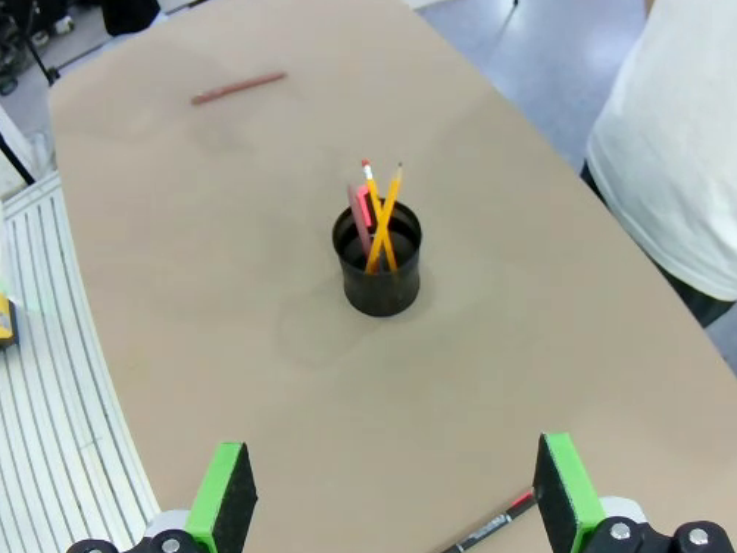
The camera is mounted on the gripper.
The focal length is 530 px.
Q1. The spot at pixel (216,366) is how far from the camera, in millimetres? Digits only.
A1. 545

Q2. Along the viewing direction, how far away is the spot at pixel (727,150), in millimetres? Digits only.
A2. 514

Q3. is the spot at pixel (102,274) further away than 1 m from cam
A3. Nope

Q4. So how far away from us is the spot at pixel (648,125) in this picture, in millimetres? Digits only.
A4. 612

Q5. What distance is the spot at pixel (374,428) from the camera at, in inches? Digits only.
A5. 19.8

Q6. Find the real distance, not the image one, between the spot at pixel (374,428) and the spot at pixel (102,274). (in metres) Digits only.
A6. 0.383

